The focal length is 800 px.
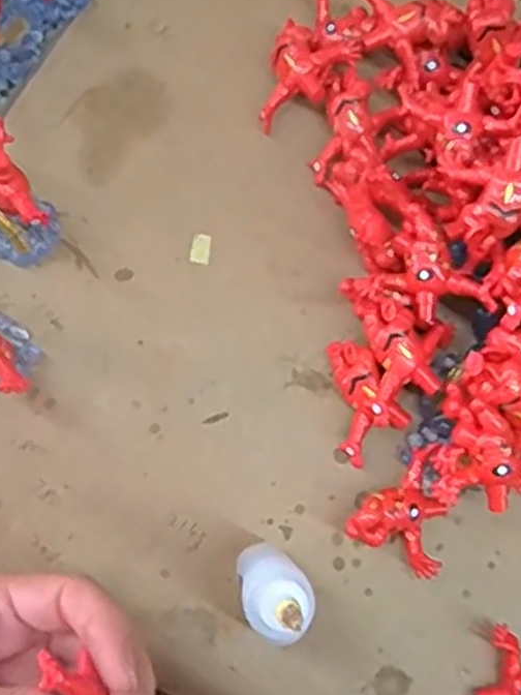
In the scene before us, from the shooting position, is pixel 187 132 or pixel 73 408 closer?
pixel 73 408

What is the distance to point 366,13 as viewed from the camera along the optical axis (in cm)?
35.5

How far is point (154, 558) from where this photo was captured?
0.31 meters

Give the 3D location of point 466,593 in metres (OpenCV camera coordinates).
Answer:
(0.079, 0.095, 0.316)

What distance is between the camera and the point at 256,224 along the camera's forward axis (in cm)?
34.4

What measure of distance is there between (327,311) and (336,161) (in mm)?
63

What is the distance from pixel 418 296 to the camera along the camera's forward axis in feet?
1.05

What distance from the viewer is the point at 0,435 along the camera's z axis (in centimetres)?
31.3

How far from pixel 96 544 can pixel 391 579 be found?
4.55 inches

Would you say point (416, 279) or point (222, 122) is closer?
point (416, 279)

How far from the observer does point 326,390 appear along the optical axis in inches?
12.96

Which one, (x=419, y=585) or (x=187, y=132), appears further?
(x=187, y=132)

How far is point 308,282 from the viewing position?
339mm

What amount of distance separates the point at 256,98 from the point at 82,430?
6.43 inches

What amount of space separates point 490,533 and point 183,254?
16.7cm

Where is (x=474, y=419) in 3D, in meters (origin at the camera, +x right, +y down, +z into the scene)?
(0.077, 0.026, 0.295)

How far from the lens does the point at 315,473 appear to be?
32.1cm

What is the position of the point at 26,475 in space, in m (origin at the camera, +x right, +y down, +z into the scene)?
(-0.093, 0.051, 0.311)

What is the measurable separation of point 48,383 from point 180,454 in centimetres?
6.1

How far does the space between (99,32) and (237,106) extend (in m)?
0.07

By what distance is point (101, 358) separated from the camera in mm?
323
